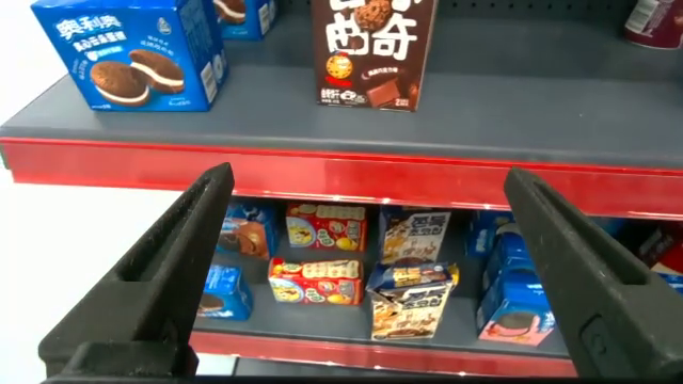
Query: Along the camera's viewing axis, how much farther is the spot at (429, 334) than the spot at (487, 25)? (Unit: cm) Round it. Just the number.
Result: 12
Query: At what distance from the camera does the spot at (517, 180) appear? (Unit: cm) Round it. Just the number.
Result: 12
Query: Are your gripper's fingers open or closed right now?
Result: Open
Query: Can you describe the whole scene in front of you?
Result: You are facing store-style grey shelves with red front edges, stocked with packaged snacks. The upper shelf holds blue packages, a brown box and part of a dark red container, while the lower shelf has blue, red and cream-coloured packages. Two dark gripper fingers reach in from the bottom of the view.
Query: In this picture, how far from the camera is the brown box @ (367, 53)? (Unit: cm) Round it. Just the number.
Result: 27
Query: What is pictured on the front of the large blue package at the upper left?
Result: Dark sandwich cakes with white filling
